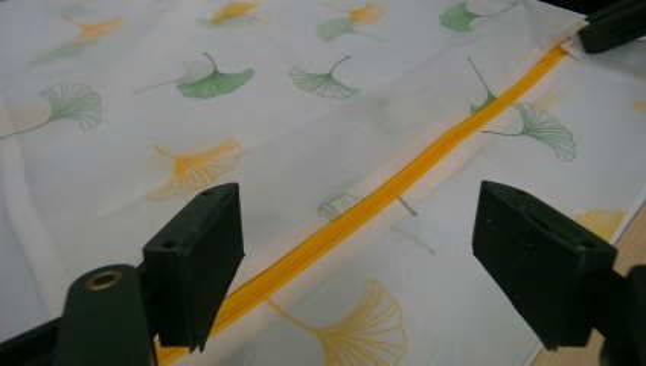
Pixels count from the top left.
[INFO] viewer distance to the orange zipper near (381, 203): 6.8 inches
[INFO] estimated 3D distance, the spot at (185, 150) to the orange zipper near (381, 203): 4.7 inches
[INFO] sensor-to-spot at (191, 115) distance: 8.5 inches
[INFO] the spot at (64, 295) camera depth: 5.6 inches
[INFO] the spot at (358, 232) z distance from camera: 6.3 inches
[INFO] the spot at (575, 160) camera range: 7.4 inches
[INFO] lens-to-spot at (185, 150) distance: 7.7 inches
